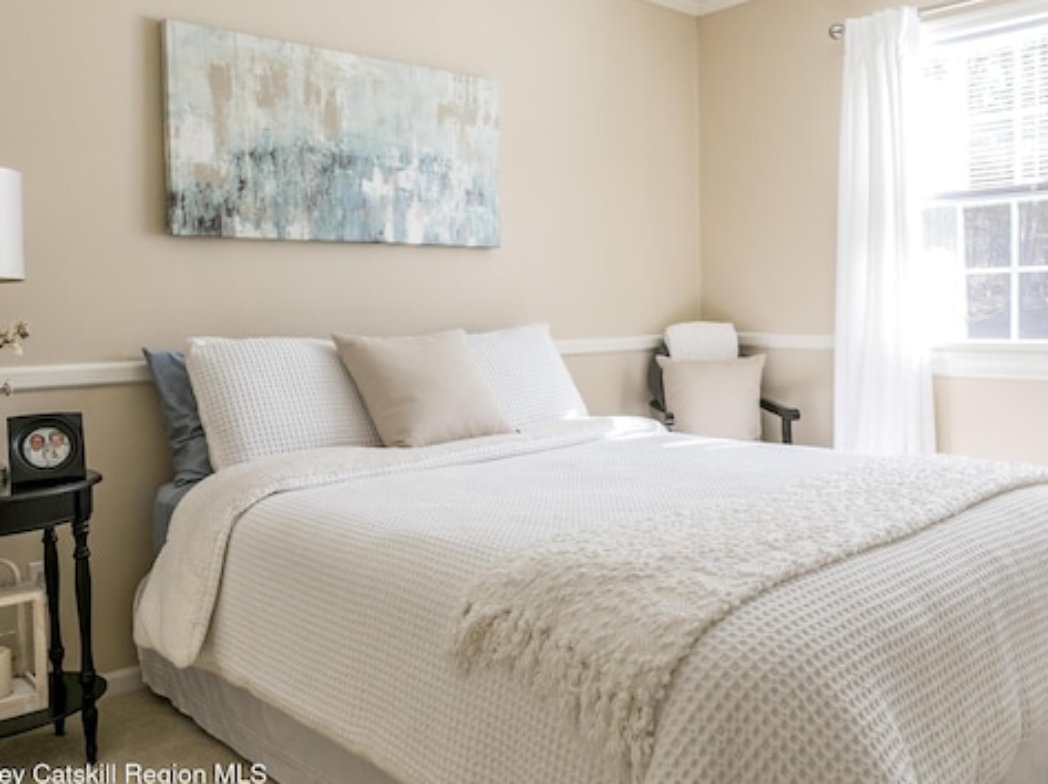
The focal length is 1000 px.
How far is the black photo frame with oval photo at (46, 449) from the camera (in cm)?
245.7
